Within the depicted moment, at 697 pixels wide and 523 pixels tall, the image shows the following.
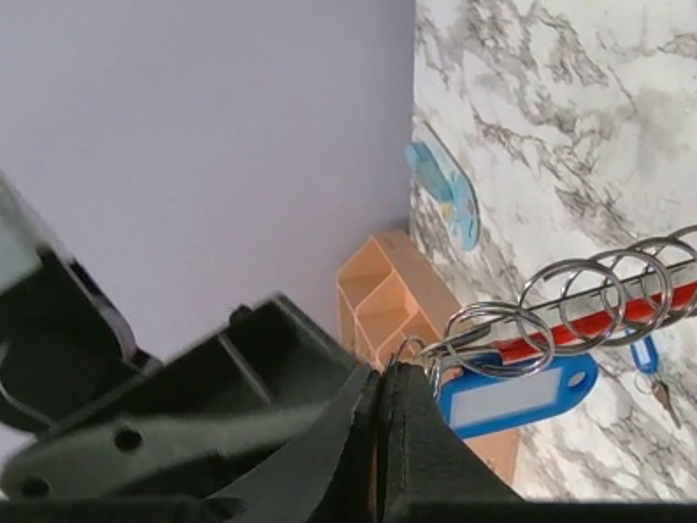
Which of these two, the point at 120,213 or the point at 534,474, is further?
the point at 120,213

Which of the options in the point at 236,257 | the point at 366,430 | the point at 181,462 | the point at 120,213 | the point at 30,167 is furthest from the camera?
the point at 236,257

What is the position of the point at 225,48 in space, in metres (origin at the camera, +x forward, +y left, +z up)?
(0.721, 0.122, 0.214)

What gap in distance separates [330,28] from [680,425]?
0.528 m

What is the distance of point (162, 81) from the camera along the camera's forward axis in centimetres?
72.2

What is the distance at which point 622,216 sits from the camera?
16.81 inches

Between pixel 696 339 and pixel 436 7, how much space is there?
1.356ft

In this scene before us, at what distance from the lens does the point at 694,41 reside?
1.135ft

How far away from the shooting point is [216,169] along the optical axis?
0.786m

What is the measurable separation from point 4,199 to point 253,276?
58.5 centimetres

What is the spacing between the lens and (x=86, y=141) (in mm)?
732

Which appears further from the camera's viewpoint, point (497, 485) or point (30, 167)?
point (30, 167)

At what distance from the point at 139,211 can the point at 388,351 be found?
31.5cm

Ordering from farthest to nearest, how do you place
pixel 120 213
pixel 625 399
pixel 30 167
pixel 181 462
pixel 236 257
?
pixel 236 257 → pixel 120 213 → pixel 30 167 → pixel 625 399 → pixel 181 462

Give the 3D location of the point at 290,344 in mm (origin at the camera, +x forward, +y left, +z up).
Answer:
(210, 17, -25)

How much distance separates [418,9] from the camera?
0.697 m

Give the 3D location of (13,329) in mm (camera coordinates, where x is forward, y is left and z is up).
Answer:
(272, 126, -26)

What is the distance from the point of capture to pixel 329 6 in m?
0.724

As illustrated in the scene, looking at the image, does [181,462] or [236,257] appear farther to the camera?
[236,257]

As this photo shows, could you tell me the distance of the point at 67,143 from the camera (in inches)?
28.66

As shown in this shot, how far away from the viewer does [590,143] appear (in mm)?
450

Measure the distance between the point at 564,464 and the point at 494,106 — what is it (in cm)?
30.4

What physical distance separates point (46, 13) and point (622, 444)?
2.016 feet
